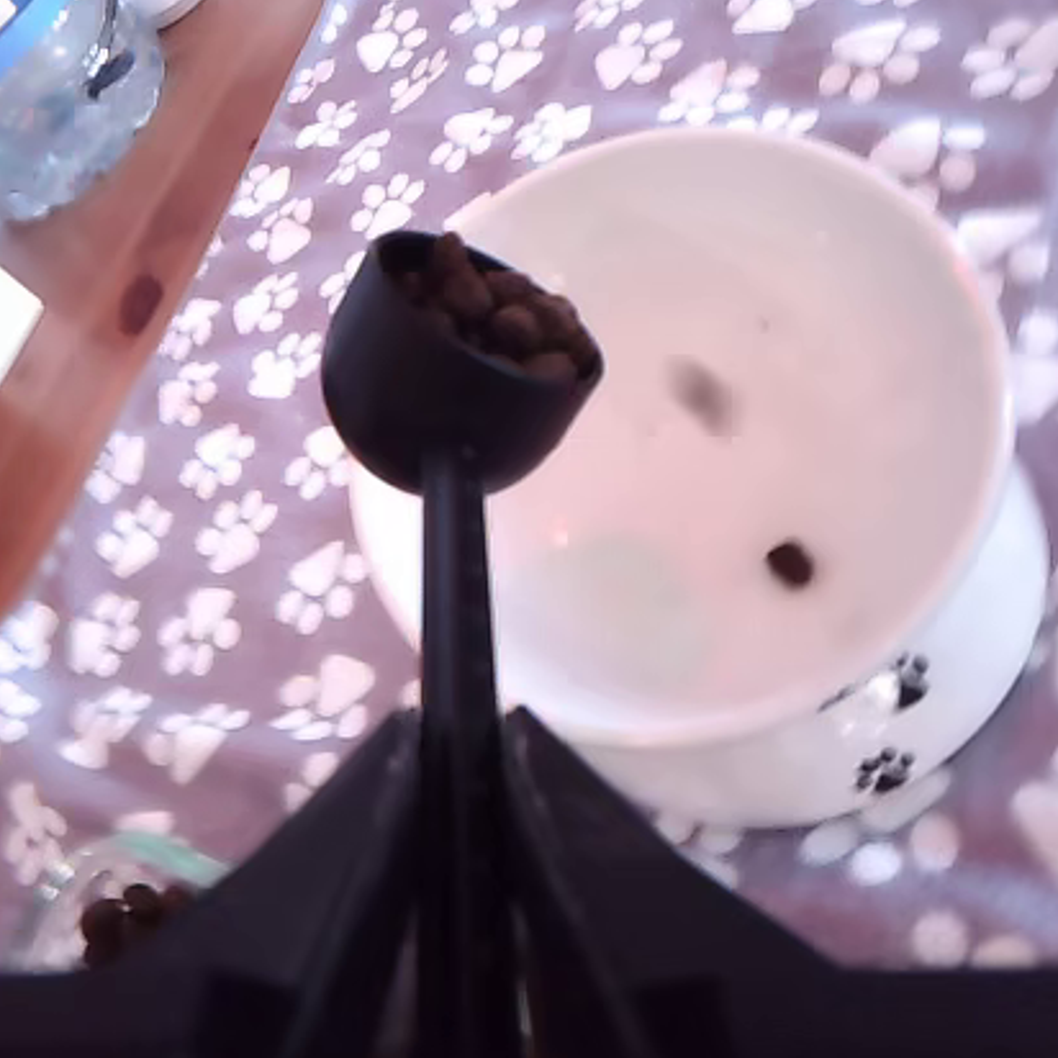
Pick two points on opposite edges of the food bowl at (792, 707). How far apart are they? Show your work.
Physical span ≈ 14.4 cm
Edges: (723, 132), (794, 821)
Span in the image = √((794 − 723)² + (821 − 132)²) = 693 px
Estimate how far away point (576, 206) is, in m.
0.257
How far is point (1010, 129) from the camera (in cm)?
31.0
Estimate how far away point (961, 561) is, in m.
0.196
